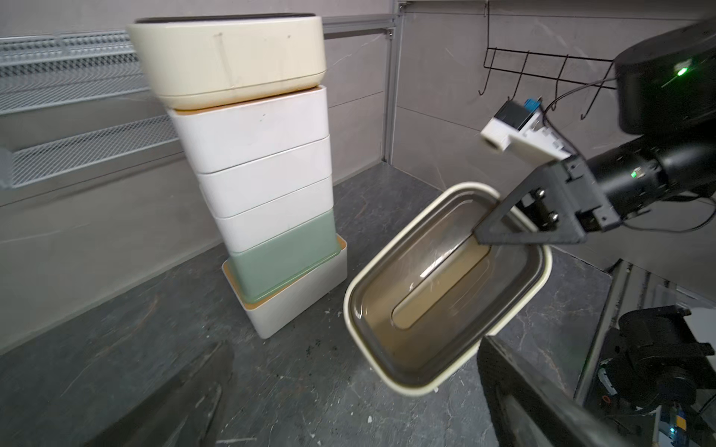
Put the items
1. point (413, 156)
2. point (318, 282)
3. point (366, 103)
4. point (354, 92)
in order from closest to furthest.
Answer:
1. point (318, 282)
2. point (354, 92)
3. point (366, 103)
4. point (413, 156)

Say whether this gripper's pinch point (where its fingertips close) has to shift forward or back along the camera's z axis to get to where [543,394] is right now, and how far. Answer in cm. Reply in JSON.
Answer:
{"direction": "back", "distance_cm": 3.0}

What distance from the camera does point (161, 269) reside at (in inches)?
23.06

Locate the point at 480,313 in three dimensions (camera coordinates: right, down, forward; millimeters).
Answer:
(114, 87, 234)

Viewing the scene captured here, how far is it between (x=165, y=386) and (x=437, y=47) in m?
0.845

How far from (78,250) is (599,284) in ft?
3.532

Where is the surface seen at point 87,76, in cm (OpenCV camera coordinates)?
(-41.8, -19.8, 38.5)

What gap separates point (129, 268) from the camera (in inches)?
22.23

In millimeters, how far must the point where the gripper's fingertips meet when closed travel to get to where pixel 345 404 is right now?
366

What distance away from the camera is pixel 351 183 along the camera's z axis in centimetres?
85.4

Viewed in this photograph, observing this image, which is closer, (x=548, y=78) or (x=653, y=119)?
(x=653, y=119)

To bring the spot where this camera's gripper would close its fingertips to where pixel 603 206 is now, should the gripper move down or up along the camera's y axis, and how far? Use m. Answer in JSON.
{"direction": "up", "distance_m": 0.056}

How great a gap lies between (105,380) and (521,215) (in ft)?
2.123

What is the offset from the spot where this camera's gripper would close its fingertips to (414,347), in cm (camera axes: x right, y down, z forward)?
(5.5, 7.3, 15.2)

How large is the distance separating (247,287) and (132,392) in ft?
0.804

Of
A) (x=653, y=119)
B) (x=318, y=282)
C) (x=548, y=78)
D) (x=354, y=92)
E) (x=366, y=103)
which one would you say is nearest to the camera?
(x=653, y=119)

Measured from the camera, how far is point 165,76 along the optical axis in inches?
9.28

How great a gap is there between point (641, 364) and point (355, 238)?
51.2 centimetres

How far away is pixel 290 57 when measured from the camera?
0.918ft

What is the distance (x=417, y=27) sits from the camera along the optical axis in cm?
72.3

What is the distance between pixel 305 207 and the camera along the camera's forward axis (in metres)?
0.386

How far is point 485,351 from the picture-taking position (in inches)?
3.57

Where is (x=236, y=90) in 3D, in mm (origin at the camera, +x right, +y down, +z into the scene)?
(-127, -122, 264)

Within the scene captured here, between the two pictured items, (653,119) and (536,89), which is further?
(536,89)

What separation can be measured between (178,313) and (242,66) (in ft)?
1.552

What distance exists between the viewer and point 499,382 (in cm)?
8.1

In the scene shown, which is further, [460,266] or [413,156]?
[413,156]
